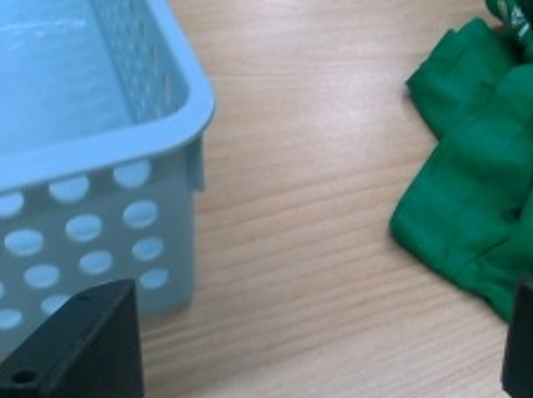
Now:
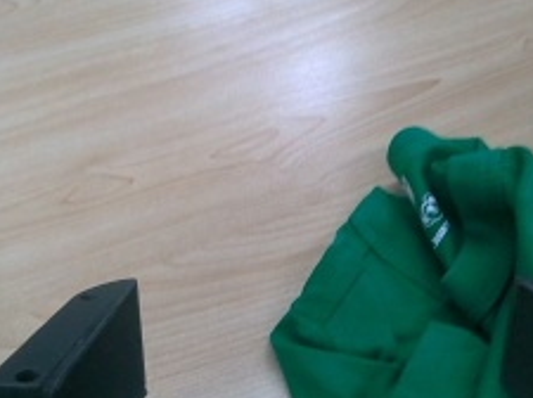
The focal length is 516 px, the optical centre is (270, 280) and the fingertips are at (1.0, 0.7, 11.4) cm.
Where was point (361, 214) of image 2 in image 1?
[462, 31]
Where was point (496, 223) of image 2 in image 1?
out of view
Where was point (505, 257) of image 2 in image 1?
out of view
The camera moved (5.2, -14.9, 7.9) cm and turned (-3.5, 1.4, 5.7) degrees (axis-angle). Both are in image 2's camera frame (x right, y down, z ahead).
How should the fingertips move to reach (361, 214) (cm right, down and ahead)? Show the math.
Same point in image 1: (462, 31)
Lens distortion: small
Corrected for the turn = (462, 31) rotated by (3.5, -1.4, -5.7) degrees = (426, -25)
Parallax in y = -25 − 214 = -239 px
Pixels from centre = -25 − 280 = -305 px
Depth = (focal length × move down − pixels from centre × move ahead) / parallax = (516 × (-14.9) − (-305) × 7.9) / (-239) = (-7688.4 − (-2409.5)) / (-239) = -5278.9 / (-239) = 22.1 cm
Right of the camera = (x − centre x) × depth / focal length = (361 − 270) × 22.1 / 516 = 3.9 cm
Down from the camera = (y − centre y) × depth / focal length = (214 − 280) × 22.1 / 516 = -2.8 cm
Offset = (right, down, depth) − fingertips = (3.9, -2.8, 22.1) − (1.0, 0.7, 11.4) = (2.9, -3.5, 10.7) cm
Between the fingers? no
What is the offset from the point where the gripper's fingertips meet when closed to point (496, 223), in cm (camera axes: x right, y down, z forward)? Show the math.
Same point in image 1: out of view, so can't triangulate
Depth by eye ≈ 17.6 cm
Right of the camera = (x − centre x) × depth / focal length = (496 − 270) × 17.6 / 516 = 7.7 cm
Down from the camera = (y − centre y) × depth / focal length = (223 − 280) × 17.6 / 516 = -1.9 cm
Offset = (right, down, depth) − fingertips = (7.7, -1.9, 17.6) − (1.0, 0.7, 11.4) = (6.7, -2.6, 6.2) cm
Between the fingers? no
